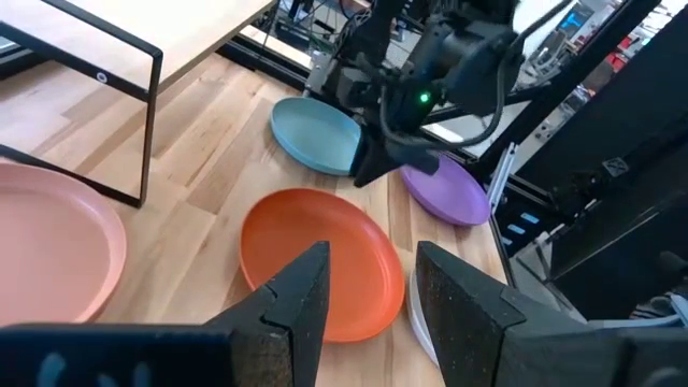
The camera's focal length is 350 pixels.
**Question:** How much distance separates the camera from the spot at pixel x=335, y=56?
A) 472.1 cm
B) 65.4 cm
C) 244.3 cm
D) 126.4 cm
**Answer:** B) 65.4 cm

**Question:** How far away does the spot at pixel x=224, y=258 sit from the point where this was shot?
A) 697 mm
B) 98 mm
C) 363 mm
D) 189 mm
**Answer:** C) 363 mm

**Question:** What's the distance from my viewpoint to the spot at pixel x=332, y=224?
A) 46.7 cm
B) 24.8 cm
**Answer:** A) 46.7 cm

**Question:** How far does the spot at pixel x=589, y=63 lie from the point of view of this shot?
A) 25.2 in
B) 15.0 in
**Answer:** A) 25.2 in

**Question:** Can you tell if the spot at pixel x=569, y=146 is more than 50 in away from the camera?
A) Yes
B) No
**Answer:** A) Yes

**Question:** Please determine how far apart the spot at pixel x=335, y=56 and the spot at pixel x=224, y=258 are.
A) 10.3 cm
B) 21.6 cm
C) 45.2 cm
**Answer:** C) 45.2 cm

